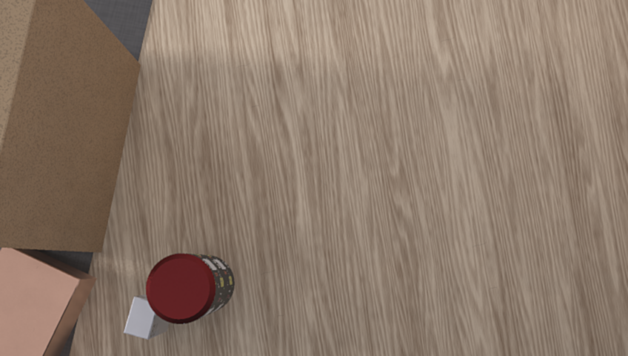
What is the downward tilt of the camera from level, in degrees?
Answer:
83
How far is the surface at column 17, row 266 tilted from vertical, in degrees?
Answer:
90
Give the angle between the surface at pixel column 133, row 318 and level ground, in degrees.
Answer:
0
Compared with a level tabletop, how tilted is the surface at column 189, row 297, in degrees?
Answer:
0
